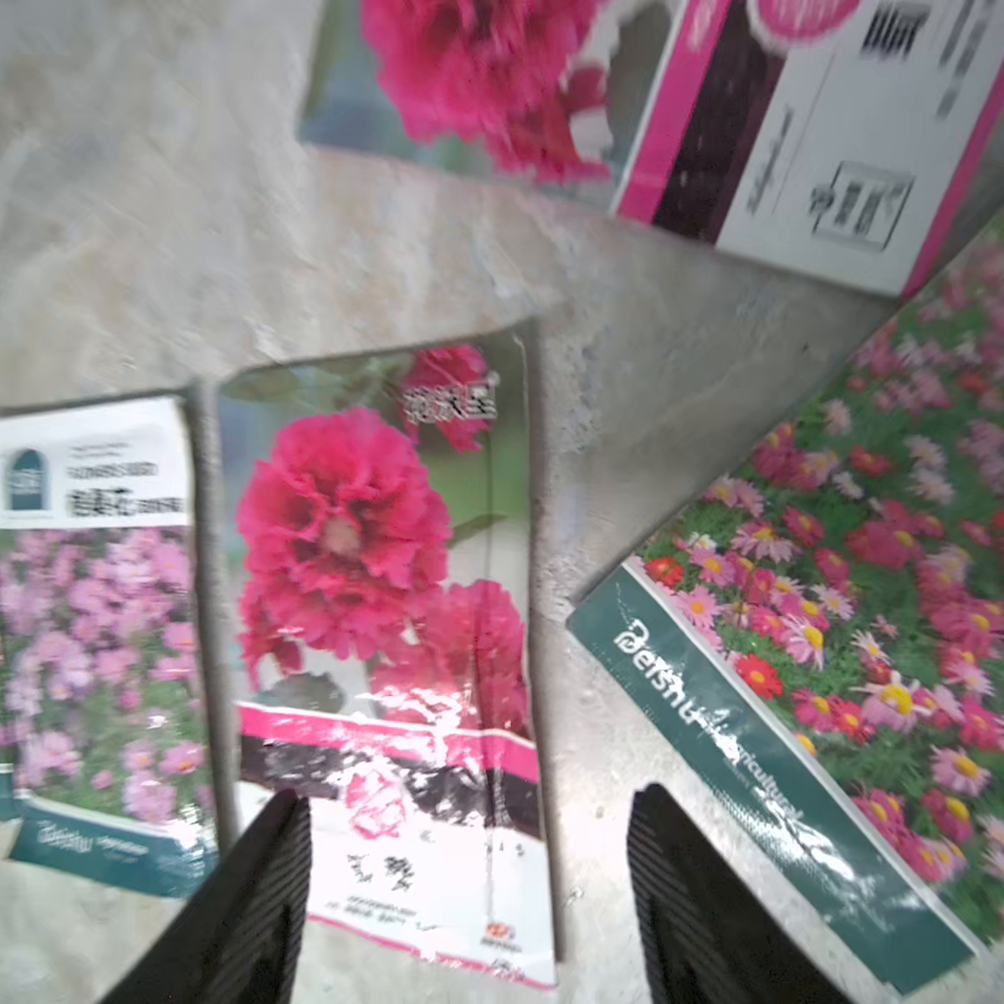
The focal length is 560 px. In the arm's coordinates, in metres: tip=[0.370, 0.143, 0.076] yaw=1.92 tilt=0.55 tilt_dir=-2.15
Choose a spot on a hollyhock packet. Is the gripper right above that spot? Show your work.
Hollyhock packet: at (386, 609)
Spot straight below the gripper: (538, 680)
Gap right in the image ≈ -0.046 m
Gap up in the image ≈ 0.016 m
Image right, in the arm's axes = (cos(yaw), sin(yaw)) = (cos(1.92), sin(1.92)) = (-0.342, 0.940)
Image up, in the arm's axes = (-sin(yaw), cos(yaw)) = (-0.940, -0.342)
Move = gap right * image right + gap up * image up = -0.046 * (-0.342, 0.940) + 0.016 * (-0.940, -0.342) = (0.001, -0.049) m
Target = tip + move = (0.370, 0.143) + (0.001, -0.049) = (0.371, 0.094) m
Length of the move = sqrt(0.001^2 + (-0.049)^2) = 0.049 m
Lined up (within 0.02 m)? 0.049 >= 0.02, so no
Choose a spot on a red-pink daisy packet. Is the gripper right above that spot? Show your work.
Red-pink daisy packet: at (942, 609)
Spot straight below the gripper: (538, 680)
Gap right in the image ≈ 0.092 m
Gap up in the image ≈ 0.027 m
Image right, in the arm's axes = (cos(yaw), sin(yaw)) = (cos(1.92), sin(1.92)) = (-0.342, 0.940)
Image up, in the arm's axes = (-sin(yaw), cos(yaw)) = (-0.940, -0.342)
Move = gap right * image right + gap up * image up = 0.092 * (-0.342, 0.940) + 0.027 * (-0.940, -0.342) = (-0.057, 0.077) m
Target = tip + move = (0.370, 0.143) + (-0.057, 0.077) = (0.313, 0.220) m
Length of the move = sqrt((-0.057)^2 + 0.077^2) = 0.096 m
Lined up (within 0.02 m)? 0.096 >= 0.02, so no
